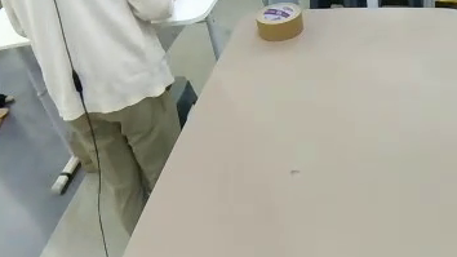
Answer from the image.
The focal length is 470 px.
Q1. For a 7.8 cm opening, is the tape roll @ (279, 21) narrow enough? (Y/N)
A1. N

